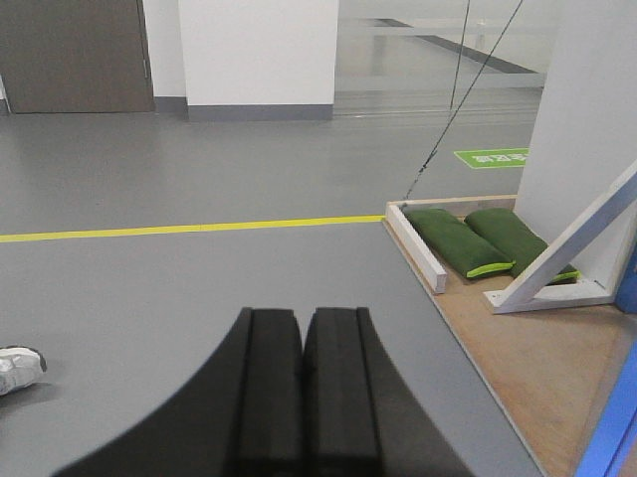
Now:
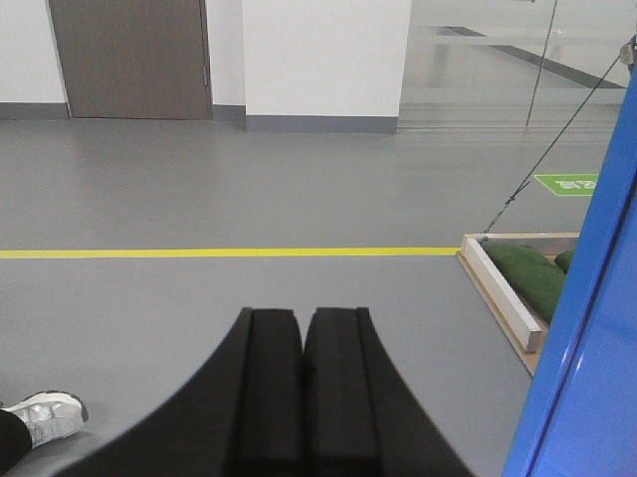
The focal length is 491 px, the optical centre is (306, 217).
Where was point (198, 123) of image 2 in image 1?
[141, 115]
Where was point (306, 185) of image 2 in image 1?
[247, 168]
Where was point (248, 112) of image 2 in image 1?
[189, 103]
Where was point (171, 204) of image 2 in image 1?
[117, 189]
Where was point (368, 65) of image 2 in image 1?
[303, 55]
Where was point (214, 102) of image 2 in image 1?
[155, 95]
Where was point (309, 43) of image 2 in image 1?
[245, 35]
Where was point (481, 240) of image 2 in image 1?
[401, 206]
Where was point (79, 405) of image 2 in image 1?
[37, 357]
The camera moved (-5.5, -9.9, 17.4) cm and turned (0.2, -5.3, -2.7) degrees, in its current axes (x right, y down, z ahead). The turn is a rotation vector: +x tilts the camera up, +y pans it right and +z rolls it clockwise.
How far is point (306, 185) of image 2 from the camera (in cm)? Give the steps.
Same point in image 1: (247, 168)
Lens distortion: small
With the camera's turn undone = (247, 168) rotated by (-0.2, 5.3, 2.7) degrees = (295, 168)
Parallax in y = 168 - 185 = -17 px
Pixels from centre = 168 - 217 = -49 px
Depth = (focal length × move down - pixels from centre × move ahead) / parallax = (491 × (-9.9) - (-49) × 17.4) / (-17) = (-4860.9 - (-852.6)) / (-17) = -4008.3 / (-17) = 235.8 cm
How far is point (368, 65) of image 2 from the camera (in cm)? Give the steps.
Same point in image 1: (303, 55)
Lens distortion: small
With the camera's turn undone = (303, 55) rotated by (-0.2, 5.3, 2.7) degrees = (356, 57)
Parallax in x = 356 - 368 = -12 px
Pixels from centre = 356 - 306 = 50 px
Depth = (focal length × move right - pixels from centre × move ahead) / parallax = (491 × (-5.5) - 50 × 17.4) / (-12) = (-2700.5 - 870) / (-12) = -3570.5 / (-12) = 297.5 cm
